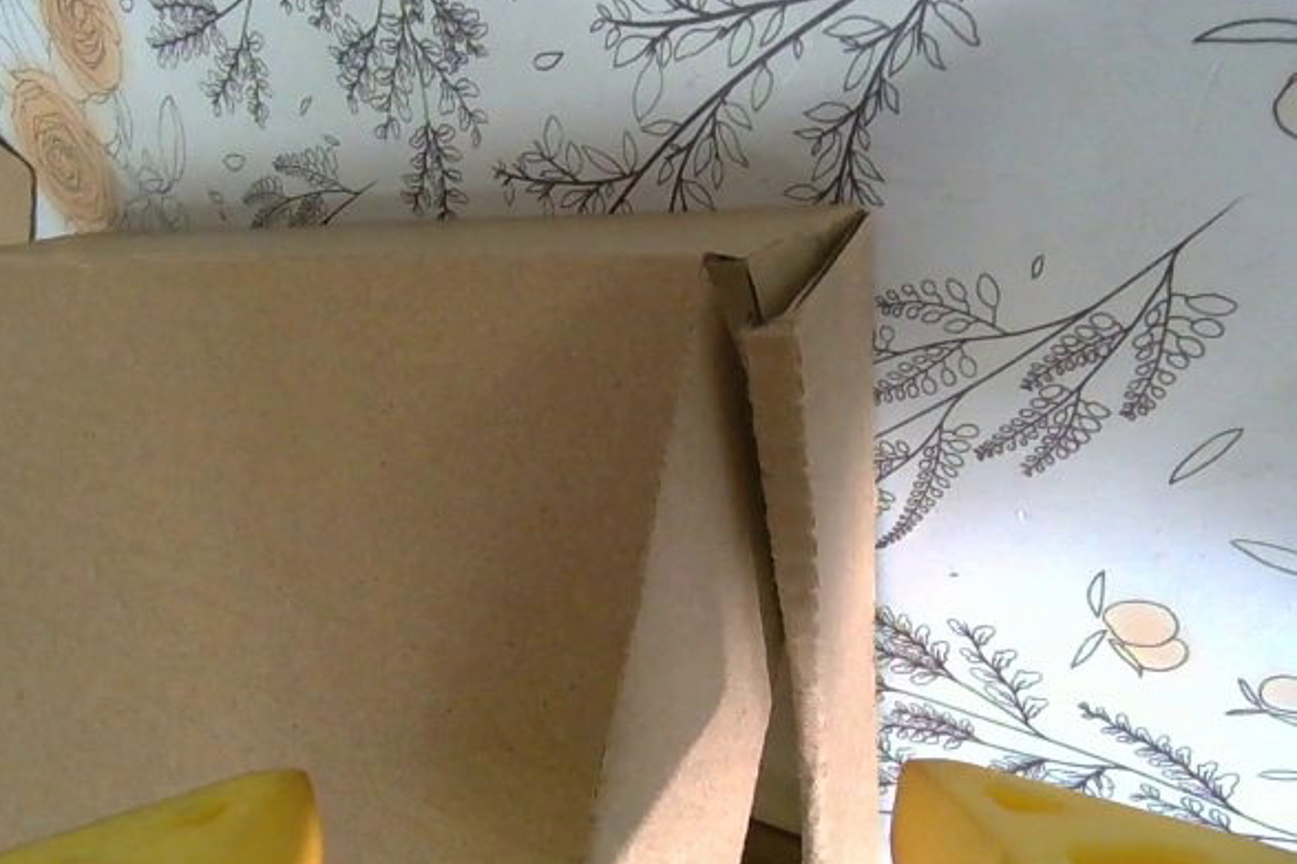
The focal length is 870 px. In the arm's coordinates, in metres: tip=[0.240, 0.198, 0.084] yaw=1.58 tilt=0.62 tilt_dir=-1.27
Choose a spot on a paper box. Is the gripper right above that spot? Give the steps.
Paper box: at (392, 511)
Spot straight below the gripper: (611, 802)
Gap right in the picture ≈ -0.042 m
Gap up in the picture ≈ 0.015 m
Picture right, in the arm's axes = (cos(yaw), sin(yaw)) = (cos(1.58), sin(1.58)) = (-0.009, 1.000)
Picture up, in the arm's axes = (-sin(yaw), cos(yaw)) = (-1.000, -0.009)
Move = gap right × picture right + gap up × picture up = -0.042 × (-0.009, 1.000) + 0.015 × (-1.000, -0.009) = (-0.015, -0.042) m
Target = tip + move = (0.240, 0.198) + (-0.015, -0.042) = (0.225, 0.156) m
Length of the move = √((-0.015)² + (-0.042)²) = 0.045 m
Lined up (within 0.02 m)? 0.045 ≥ 0.02, so no
